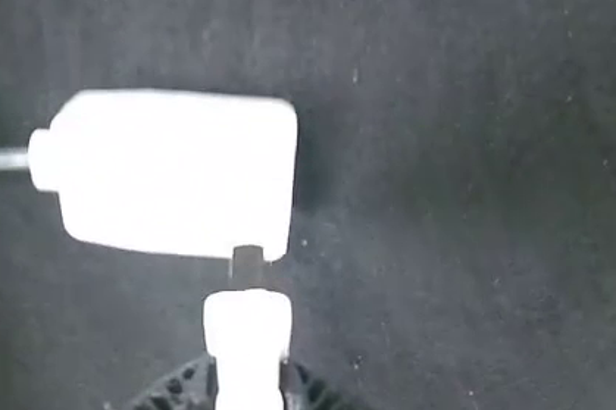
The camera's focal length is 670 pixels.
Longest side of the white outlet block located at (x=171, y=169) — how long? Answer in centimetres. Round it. ~6 centimetres
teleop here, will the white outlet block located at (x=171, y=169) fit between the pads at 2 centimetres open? no
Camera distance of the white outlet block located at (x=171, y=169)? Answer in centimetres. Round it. ~14 centimetres
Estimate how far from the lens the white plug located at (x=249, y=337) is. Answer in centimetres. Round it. ~12 centimetres
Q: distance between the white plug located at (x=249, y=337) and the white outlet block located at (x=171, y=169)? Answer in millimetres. ~41 millimetres
